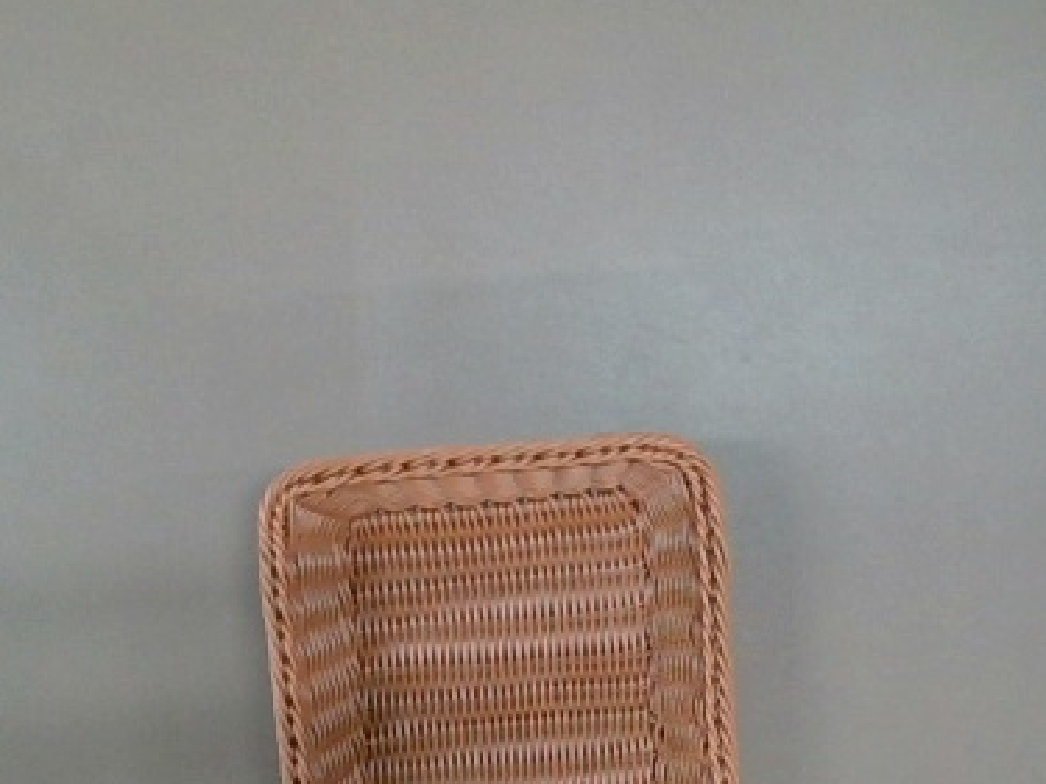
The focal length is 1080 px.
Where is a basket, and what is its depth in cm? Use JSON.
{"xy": [500, 617], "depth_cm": 63.2}
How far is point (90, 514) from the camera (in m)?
0.62
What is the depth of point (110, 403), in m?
0.61
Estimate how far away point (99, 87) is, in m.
0.60
